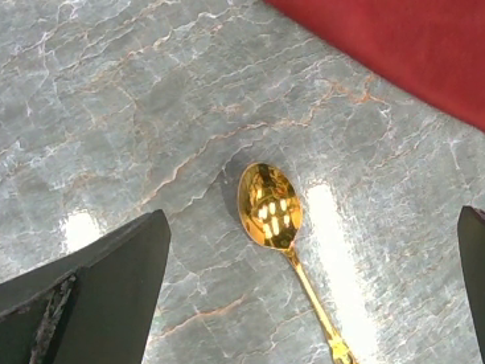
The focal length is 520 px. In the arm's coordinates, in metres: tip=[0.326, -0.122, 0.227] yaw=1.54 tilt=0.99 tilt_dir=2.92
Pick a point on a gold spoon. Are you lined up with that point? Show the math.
Gold spoon: at (267, 199)
Spot straight below the gripper: (230, 210)
Offset right in the picture ≈ 0.020 m
Offset up in the picture ≈ 0.008 m
Picture right, in the arm's axes = (cos(yaw), sin(yaw)) = (cos(1.54), sin(1.54)) = (0.031, 1.000)
Picture up, in the arm's axes = (-sin(yaw), cos(yaw)) = (-1.000, 0.031)
Move = offset right × picture right + offset up × picture up = 0.020 × (0.031, 1.000) + 0.008 × (-1.000, 0.031) = (-0.007, 0.020) m
Goal = tip + move = (0.326, -0.122) + (-0.007, 0.020) = (0.319, -0.102) m
Length of the move = √((-0.007)² + 0.020²) = 0.021 m
Lined up (within 0.02 m)? 0.021 ≥ 0.02, so no
